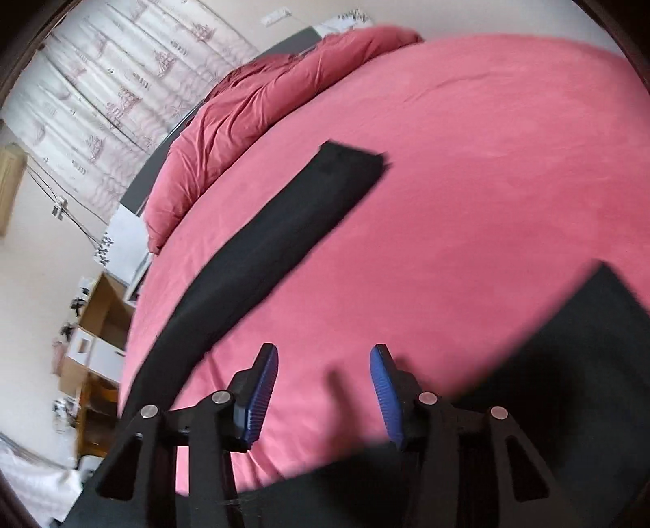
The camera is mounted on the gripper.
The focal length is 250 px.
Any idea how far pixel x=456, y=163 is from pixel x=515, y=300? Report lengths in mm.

Approx. 154 mm.

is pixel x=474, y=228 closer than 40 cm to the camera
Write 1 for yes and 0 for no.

1

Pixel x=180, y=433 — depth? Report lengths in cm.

Approx. 6.2 cm.

